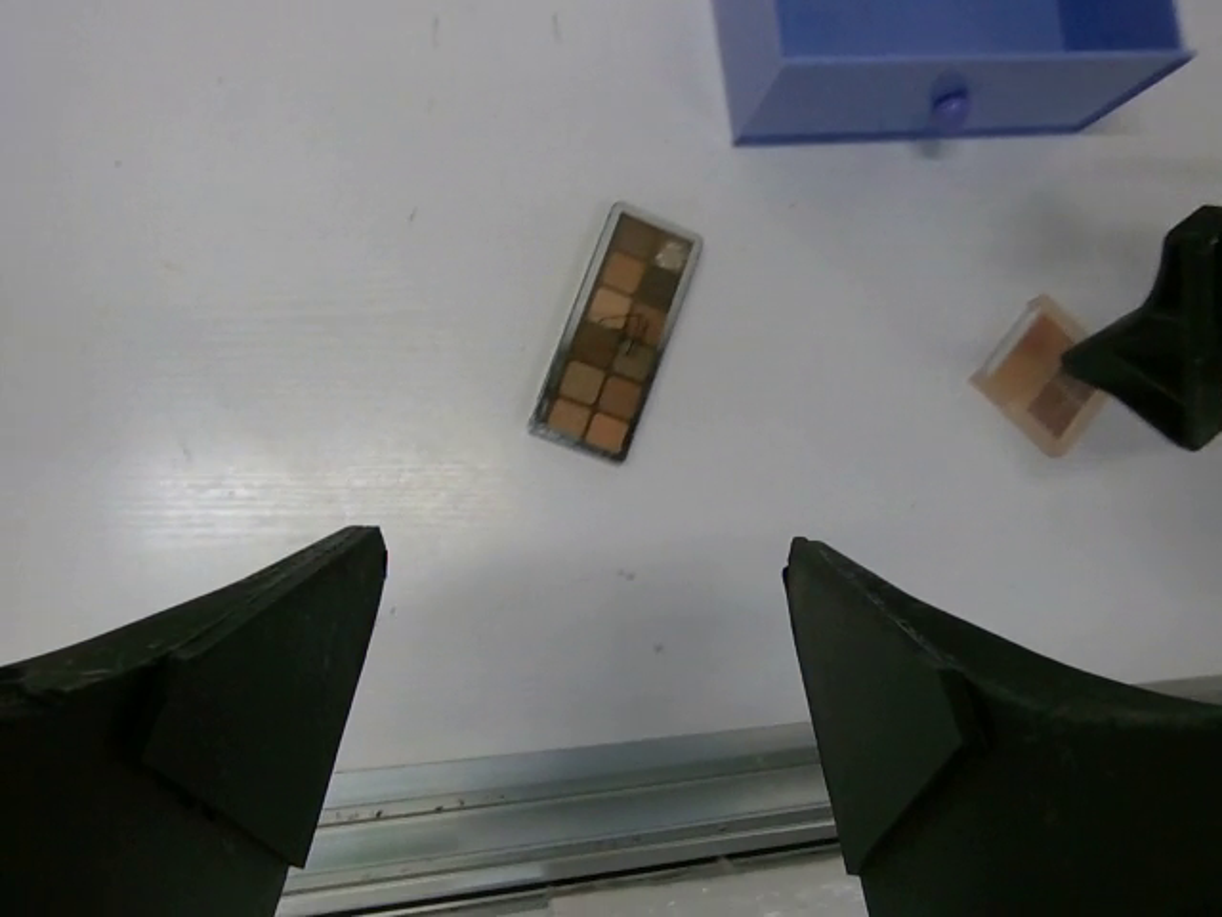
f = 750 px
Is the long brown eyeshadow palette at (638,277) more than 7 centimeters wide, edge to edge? No.
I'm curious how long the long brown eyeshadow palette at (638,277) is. 12.9 centimeters.
